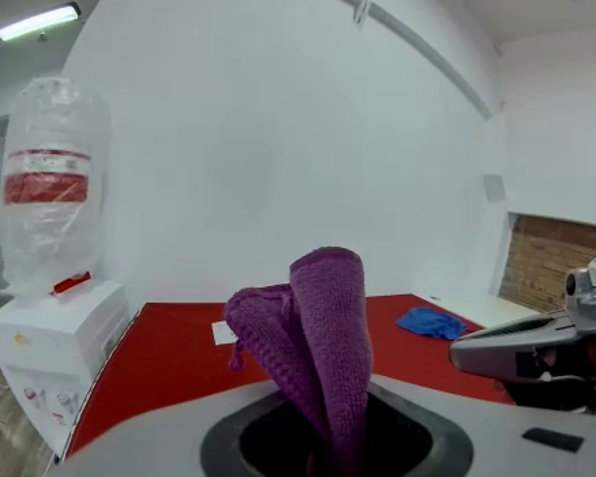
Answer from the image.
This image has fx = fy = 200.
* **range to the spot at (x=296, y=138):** 69.9 cm
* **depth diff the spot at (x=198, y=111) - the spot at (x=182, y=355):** 19.6 cm
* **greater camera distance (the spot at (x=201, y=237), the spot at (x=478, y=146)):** the spot at (x=478, y=146)
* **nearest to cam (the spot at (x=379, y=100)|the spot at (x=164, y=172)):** the spot at (x=164, y=172)
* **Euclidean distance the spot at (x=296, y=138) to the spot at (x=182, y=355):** 71.5 cm
